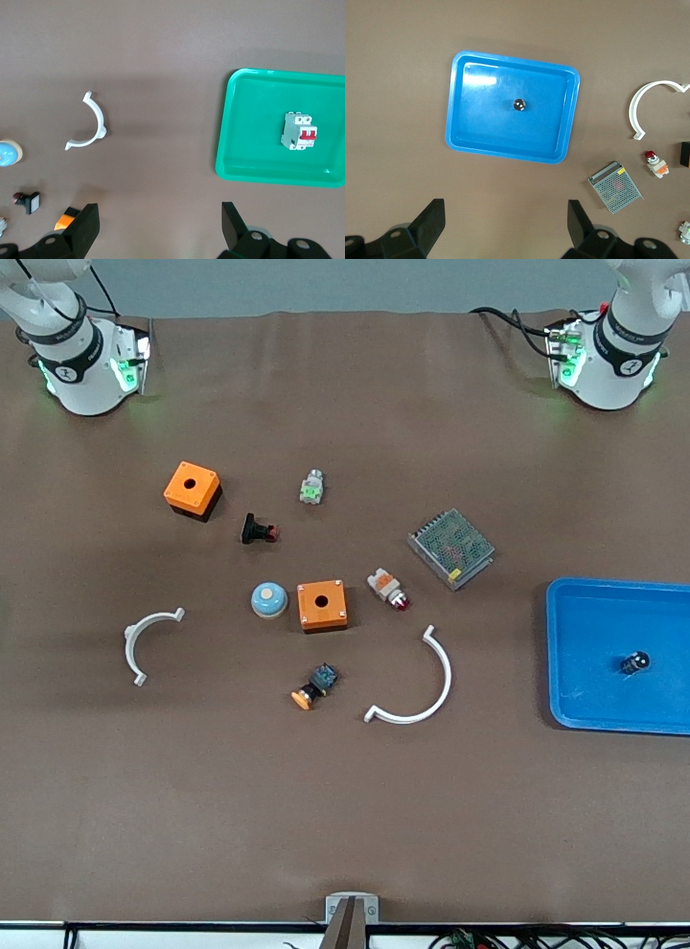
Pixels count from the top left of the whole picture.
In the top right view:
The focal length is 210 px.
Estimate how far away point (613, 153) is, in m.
0.612
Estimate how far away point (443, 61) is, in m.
0.558
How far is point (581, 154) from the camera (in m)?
0.610
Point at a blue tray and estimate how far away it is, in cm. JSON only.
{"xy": [455, 108], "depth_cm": 56.6}
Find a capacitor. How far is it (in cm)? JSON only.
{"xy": [519, 105], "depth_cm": 52.7}
